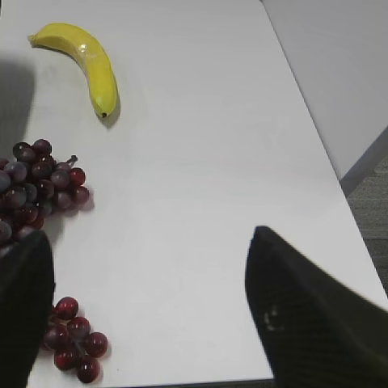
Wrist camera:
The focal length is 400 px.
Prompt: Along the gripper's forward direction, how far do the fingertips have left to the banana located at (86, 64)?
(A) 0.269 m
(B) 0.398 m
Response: (B) 0.398 m

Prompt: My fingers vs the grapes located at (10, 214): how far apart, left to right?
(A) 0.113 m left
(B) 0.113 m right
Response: (A) 0.113 m left

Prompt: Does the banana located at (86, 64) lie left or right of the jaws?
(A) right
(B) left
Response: (B) left

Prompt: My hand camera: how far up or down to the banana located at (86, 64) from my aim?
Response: 0.001 m up.

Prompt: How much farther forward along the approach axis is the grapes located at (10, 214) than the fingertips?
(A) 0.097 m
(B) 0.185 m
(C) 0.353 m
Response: (B) 0.185 m

